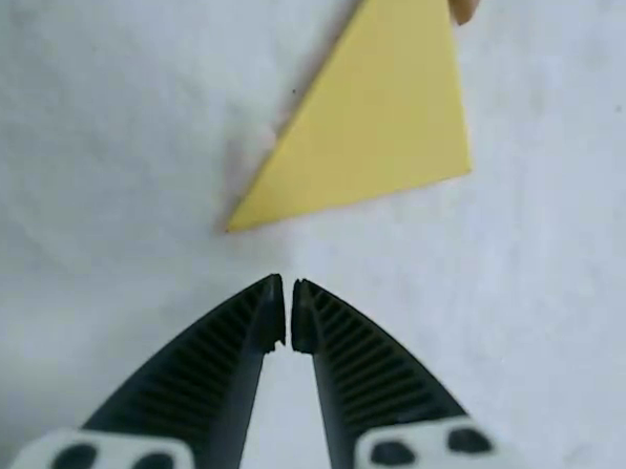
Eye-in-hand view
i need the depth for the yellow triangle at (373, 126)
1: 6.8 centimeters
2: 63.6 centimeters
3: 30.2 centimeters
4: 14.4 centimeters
4

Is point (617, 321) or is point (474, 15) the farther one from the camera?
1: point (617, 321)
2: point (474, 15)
1

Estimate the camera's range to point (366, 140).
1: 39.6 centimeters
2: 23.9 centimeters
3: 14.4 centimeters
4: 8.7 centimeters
3

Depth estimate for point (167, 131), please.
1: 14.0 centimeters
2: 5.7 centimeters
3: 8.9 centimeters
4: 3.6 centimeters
1

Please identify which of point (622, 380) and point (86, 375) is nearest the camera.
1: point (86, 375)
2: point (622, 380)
1

